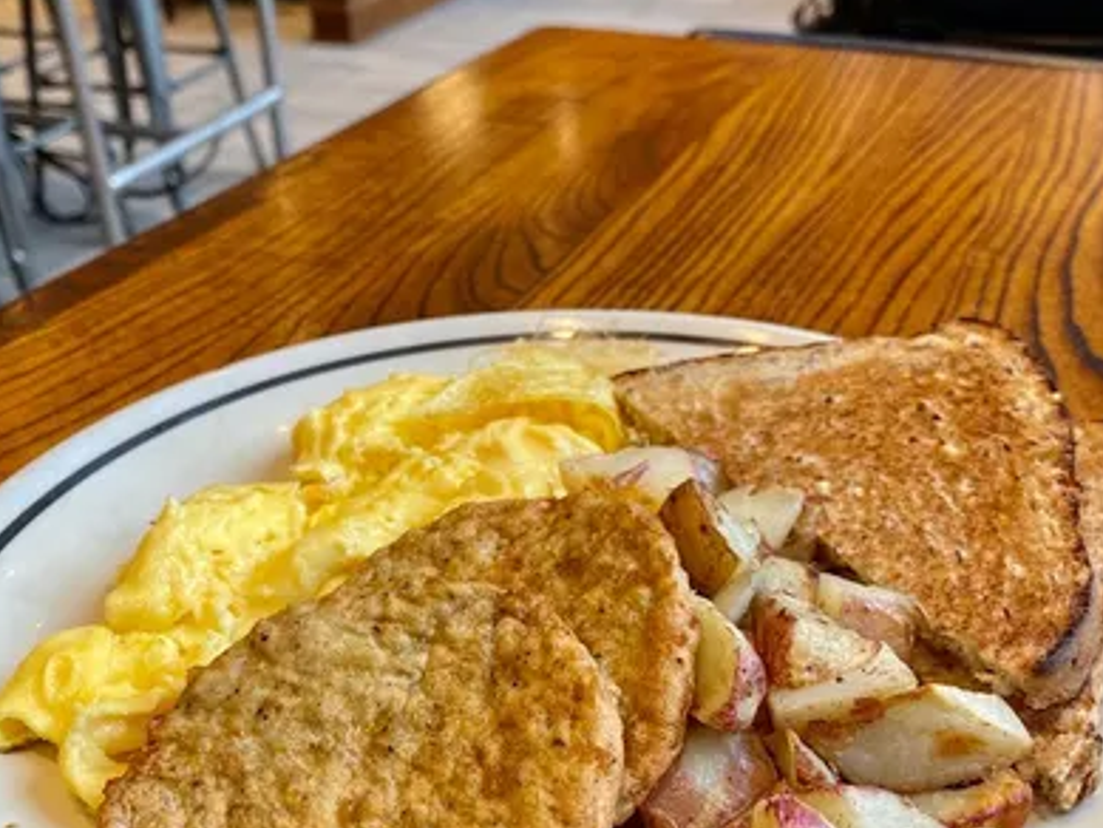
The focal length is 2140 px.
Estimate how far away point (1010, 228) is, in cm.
63.0
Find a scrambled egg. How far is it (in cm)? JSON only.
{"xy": [296, 543], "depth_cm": 44.7}
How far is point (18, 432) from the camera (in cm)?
51.9
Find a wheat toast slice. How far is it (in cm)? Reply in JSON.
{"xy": [917, 480], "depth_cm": 44.1}
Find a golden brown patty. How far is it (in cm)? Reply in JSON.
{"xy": [355, 818], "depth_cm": 34.3}
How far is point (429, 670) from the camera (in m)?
0.359
